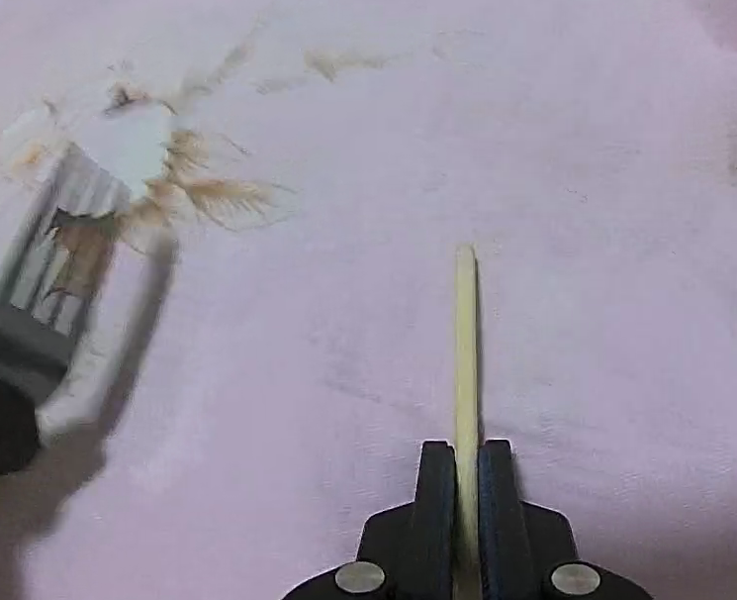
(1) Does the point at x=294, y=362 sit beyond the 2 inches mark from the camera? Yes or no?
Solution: yes
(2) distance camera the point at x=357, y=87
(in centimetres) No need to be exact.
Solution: 19 centimetres
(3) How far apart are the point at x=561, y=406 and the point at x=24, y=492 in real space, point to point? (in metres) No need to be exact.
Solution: 0.14 metres
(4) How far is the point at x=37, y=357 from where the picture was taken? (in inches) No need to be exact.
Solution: 6 inches
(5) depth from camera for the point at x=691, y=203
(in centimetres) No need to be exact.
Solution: 14 centimetres
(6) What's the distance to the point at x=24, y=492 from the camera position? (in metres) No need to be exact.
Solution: 0.14 metres
